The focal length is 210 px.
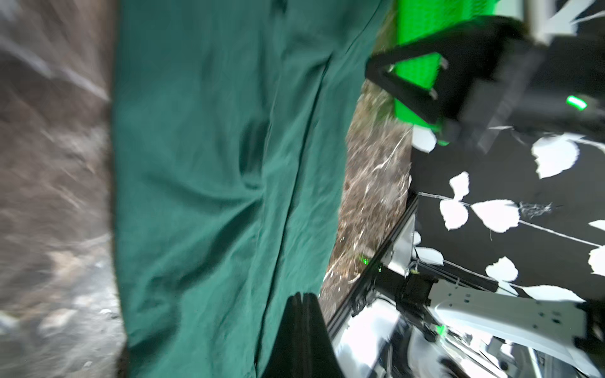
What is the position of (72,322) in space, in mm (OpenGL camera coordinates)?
(-141, -81, -132)

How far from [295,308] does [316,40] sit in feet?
0.714

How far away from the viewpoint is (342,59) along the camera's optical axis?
237 mm

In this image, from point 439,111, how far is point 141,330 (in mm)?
269

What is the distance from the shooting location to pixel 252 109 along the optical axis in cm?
17.6

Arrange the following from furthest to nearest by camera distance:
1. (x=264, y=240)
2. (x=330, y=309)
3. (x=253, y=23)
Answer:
(x=330, y=309)
(x=264, y=240)
(x=253, y=23)

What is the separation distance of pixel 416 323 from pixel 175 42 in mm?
598

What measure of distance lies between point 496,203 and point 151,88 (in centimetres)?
75.9

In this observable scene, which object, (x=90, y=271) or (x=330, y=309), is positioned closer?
(x=90, y=271)

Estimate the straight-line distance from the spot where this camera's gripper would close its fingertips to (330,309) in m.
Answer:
0.364

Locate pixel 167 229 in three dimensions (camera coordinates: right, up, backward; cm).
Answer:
(-9.5, -3.1, -15.4)

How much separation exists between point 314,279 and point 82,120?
313 millimetres

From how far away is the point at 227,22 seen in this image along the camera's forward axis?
14.8 cm

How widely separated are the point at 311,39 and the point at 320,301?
366mm

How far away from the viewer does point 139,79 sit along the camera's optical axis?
0.411 ft

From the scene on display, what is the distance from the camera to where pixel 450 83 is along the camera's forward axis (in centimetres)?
14.3

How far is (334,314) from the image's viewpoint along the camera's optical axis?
0.432m

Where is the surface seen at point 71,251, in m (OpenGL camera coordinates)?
(-0.133, -0.037, -0.124)

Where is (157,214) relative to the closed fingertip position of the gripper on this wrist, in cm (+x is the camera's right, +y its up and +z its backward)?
(-9.8, 3.1, -5.3)

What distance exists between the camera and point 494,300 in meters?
0.348

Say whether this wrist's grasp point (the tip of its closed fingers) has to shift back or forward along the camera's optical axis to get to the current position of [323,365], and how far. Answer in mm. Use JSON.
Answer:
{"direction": "back", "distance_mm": 37}

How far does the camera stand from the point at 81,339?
0.137 meters

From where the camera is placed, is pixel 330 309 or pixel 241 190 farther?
pixel 330 309

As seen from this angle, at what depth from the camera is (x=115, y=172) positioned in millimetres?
129

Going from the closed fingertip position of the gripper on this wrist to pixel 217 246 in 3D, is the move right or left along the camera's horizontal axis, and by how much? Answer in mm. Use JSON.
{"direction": "left", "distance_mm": 71}

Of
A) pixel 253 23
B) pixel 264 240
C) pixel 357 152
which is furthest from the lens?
pixel 357 152

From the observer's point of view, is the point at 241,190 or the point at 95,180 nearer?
the point at 95,180
